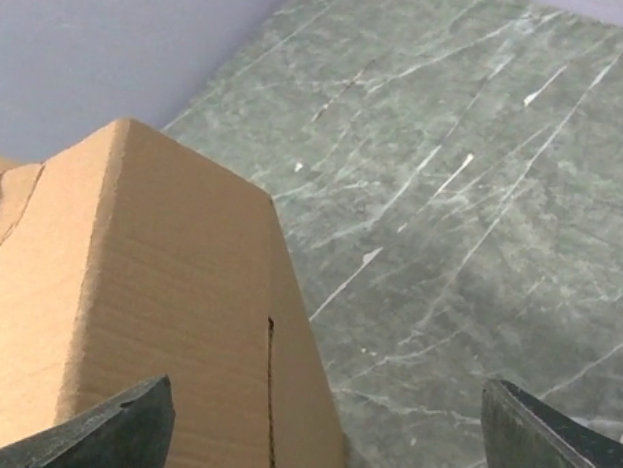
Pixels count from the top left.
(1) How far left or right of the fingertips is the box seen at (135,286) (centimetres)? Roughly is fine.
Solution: left: 6
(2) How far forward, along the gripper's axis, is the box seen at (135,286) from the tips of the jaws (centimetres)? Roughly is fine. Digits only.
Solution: 4
